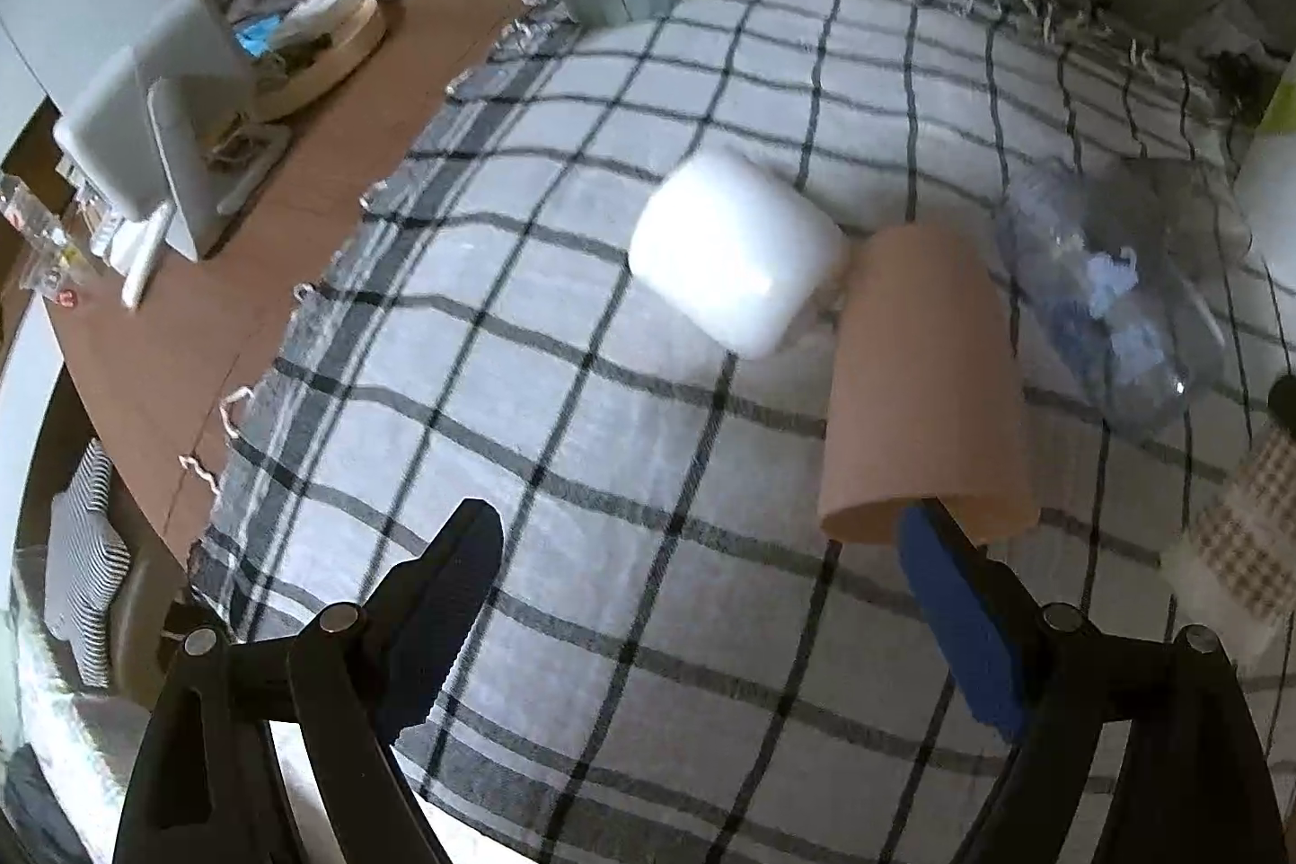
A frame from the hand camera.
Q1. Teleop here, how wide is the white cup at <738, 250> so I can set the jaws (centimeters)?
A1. Around 6.6 centimeters.

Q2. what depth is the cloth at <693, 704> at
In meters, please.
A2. Around 0.172 meters.

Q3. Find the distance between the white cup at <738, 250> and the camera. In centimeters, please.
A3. Around 18.8 centimeters.

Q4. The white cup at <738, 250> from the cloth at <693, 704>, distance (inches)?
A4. Around 6.5 inches.

